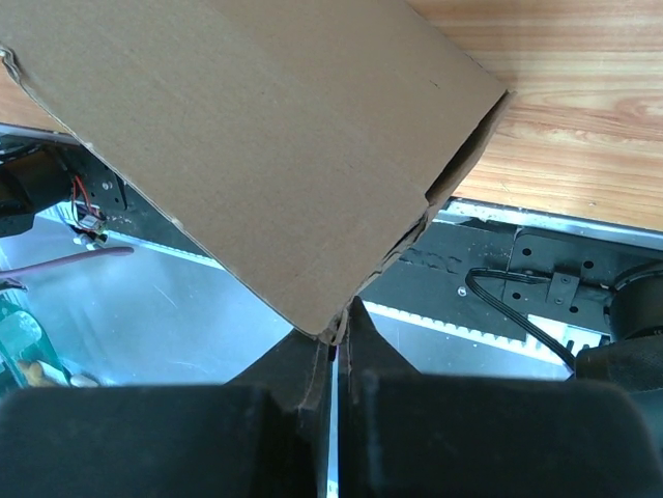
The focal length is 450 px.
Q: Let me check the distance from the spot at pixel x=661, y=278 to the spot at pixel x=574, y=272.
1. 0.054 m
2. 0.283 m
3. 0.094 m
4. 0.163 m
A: 1. 0.054 m
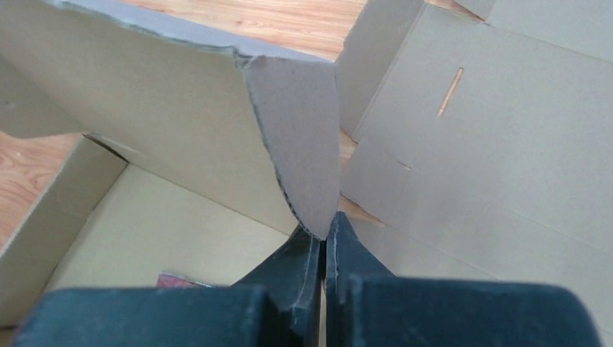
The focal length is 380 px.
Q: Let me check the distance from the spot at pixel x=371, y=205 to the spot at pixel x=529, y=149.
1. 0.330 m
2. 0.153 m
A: 2. 0.153 m
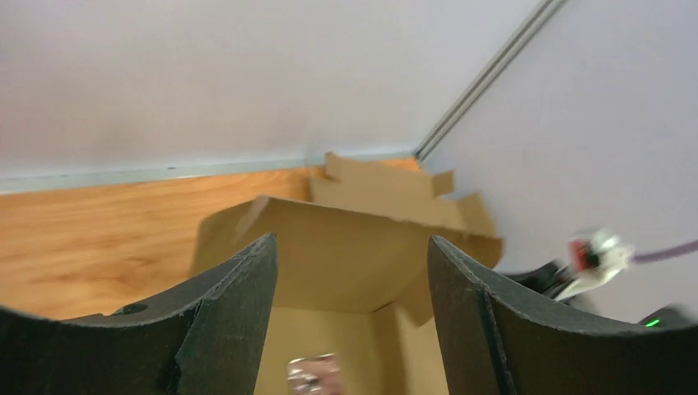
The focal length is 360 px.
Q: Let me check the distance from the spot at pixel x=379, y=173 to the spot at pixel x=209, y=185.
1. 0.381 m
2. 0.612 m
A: 1. 0.381 m
